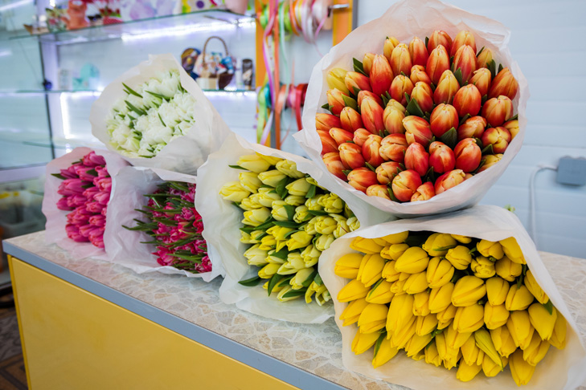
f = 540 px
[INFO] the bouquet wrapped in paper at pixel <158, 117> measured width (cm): 25
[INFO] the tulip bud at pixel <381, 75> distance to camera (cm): 74
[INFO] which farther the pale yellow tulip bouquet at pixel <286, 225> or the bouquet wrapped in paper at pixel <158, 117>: bouquet wrapped in paper
